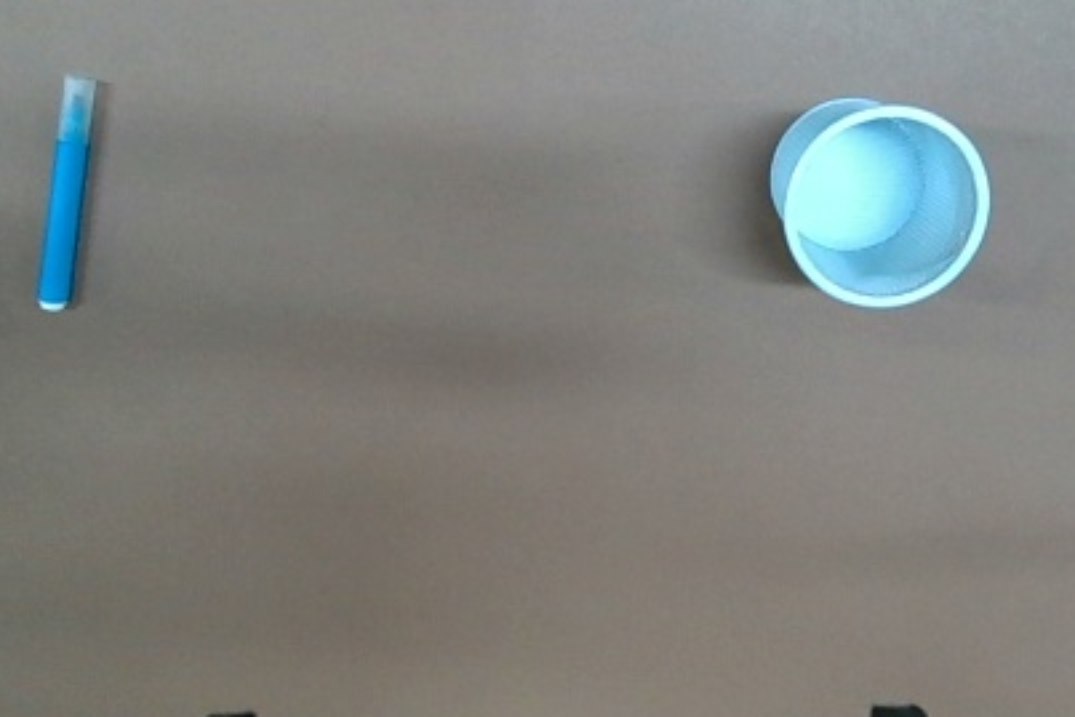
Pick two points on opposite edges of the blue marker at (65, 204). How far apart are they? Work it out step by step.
Real span ≈ 13.0 cm
Endpoints: (52, 311), (82, 78)
Span in the image = √((82 − 52)² + (311 − 78)²) = 235 px
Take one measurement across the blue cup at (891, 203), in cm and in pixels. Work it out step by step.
Real span ≈ 9.3 cm
Endpoints: (774, 203), (988, 203)
Span in the image = 988 − 774 = 214 px
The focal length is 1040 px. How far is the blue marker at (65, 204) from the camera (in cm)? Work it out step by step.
Distance = focal length × real span ÷ span in the image = 1040 × 13.0 ÷ 235 = 57.5 cm
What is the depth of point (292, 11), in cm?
53.1
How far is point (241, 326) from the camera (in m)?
0.585
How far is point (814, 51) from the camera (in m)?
0.524
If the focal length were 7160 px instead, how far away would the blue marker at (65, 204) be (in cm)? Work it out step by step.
Distance = focal length × real span ÷ span in the image = 7160 × 13.0 ÷ 235 = 396.1 cm
